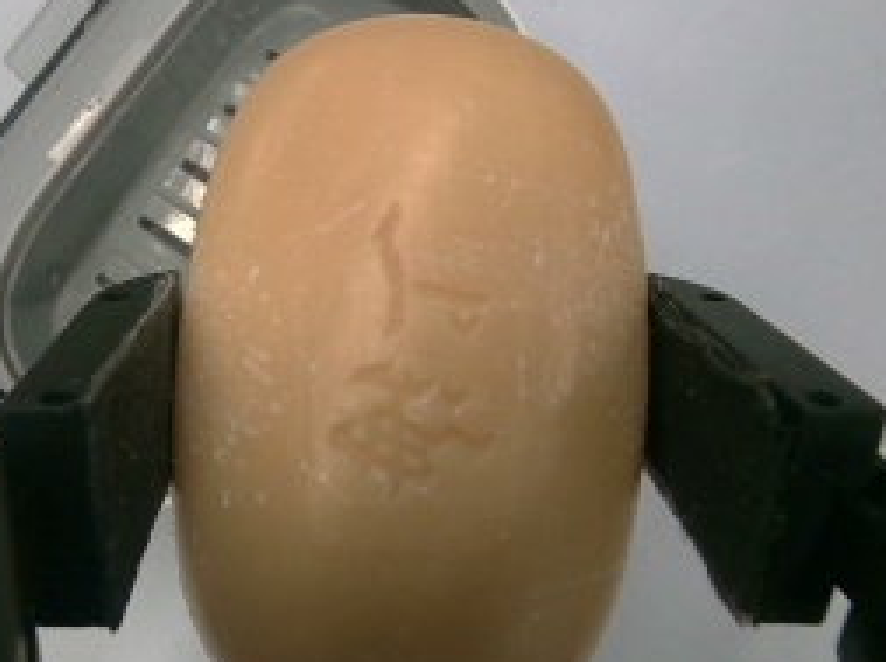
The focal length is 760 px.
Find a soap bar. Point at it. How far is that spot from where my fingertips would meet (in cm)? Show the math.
Where the fingertips would meet: at (391, 314), depth ≈ 10.8 cm
Soap bar: at (411, 355), depth ≈ 7.6 cm
Forward = object depth - fingertip depth = 7.6 - 10.8 = -3.2 cm
Right of the fingertips ≈ 0.1 cm
Down from the fingertips ≈ 0.5 cm
Distance = sqrt(forward^2 + right^2 + down^2) = sqrt((-3.2)^2 + 0.1^2 + 0.5^2) = 3.2 cm
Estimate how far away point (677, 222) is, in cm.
19.5
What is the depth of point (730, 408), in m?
0.079
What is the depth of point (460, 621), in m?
0.079
